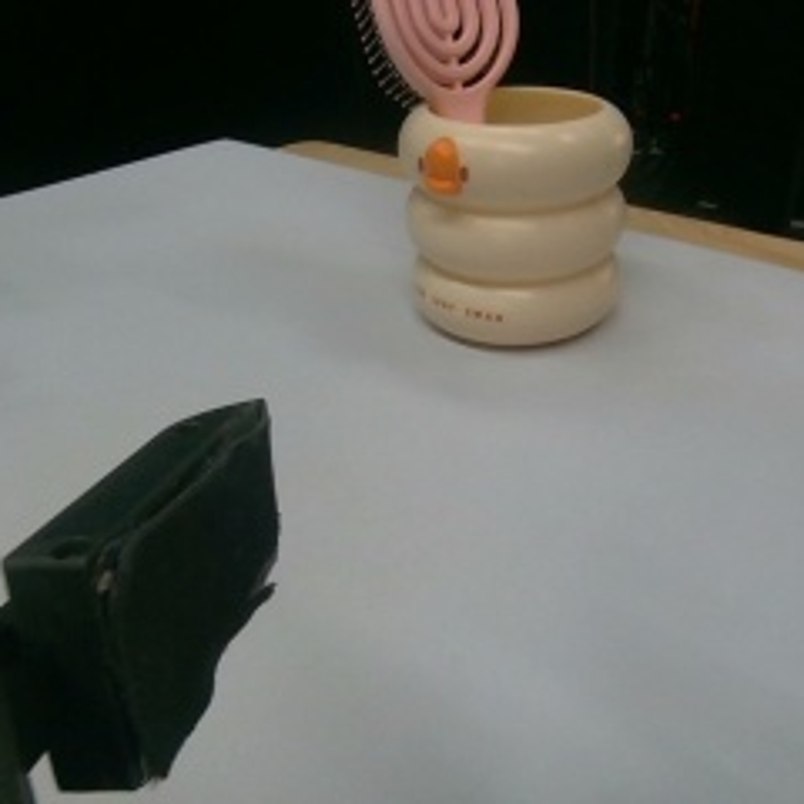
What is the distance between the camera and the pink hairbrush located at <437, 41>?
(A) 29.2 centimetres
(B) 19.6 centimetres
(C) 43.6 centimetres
A
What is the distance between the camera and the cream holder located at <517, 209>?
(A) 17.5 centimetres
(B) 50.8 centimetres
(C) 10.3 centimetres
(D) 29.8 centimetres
D
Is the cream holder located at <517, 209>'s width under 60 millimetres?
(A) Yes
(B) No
B
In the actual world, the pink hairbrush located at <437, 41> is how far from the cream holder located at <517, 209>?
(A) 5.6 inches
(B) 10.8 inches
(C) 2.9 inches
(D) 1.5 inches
C
